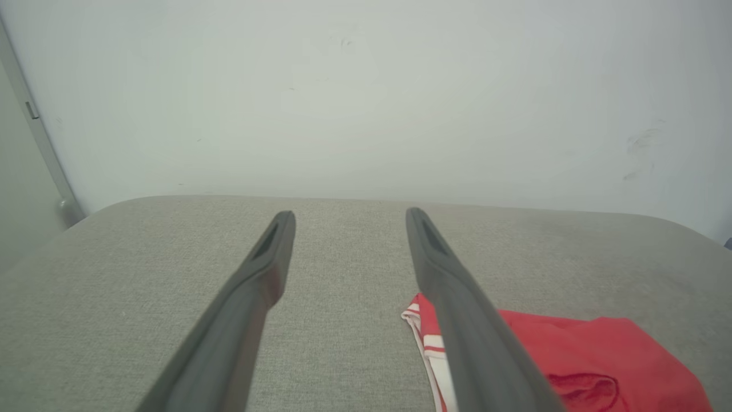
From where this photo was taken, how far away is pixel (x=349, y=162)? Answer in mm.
649 mm

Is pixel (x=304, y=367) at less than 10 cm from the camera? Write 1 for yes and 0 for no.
0

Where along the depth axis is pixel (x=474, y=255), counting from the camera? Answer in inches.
14.3 in

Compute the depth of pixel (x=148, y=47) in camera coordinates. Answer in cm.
52.6 cm

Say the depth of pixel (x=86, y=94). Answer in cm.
55.8 cm

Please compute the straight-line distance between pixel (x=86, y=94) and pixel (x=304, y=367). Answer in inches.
28.3 in

